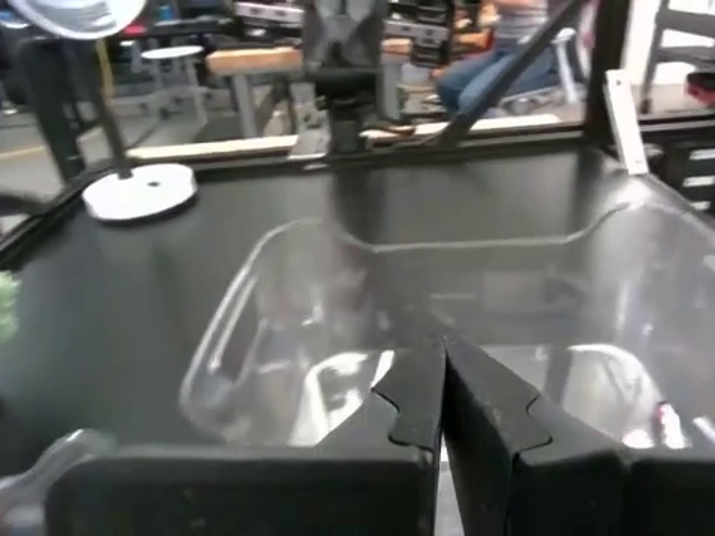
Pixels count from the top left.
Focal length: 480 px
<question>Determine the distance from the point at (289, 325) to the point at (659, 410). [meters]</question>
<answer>0.283 m.</answer>
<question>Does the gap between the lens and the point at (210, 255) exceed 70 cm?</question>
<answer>No.</answer>
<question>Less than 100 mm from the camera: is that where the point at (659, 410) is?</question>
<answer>No.</answer>
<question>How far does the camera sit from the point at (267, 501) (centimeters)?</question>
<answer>3.5 cm.</answer>
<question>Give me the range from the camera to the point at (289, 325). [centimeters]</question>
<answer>41.4 cm.</answer>
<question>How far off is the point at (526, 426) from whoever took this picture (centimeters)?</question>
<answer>6.1 cm.</answer>
